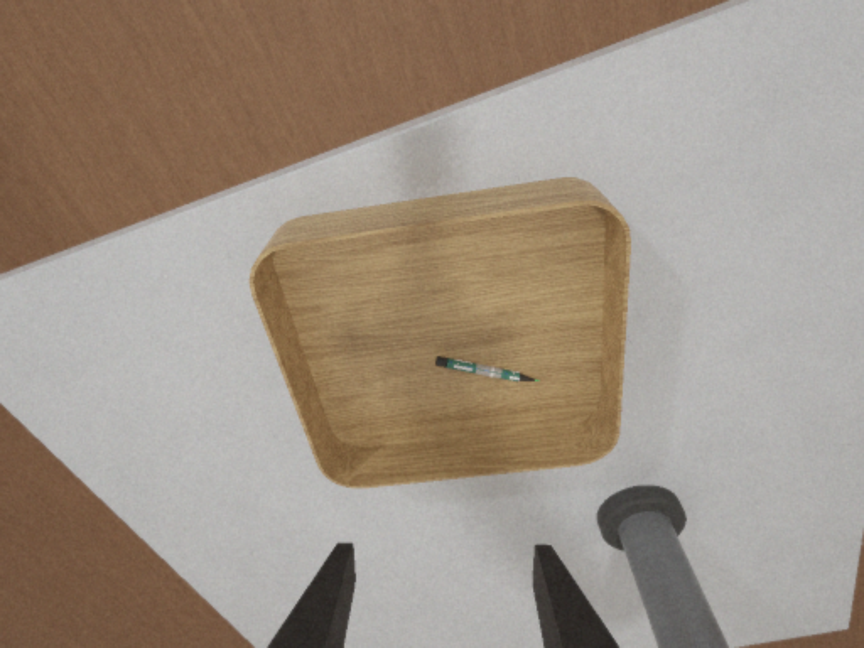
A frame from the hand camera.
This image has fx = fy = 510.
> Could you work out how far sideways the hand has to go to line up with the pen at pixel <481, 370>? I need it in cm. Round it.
right 3
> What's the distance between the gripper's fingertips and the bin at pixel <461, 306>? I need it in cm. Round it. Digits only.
28
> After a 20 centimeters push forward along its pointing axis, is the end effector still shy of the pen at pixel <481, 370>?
yes
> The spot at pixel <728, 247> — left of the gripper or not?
no
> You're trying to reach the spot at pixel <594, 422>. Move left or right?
right
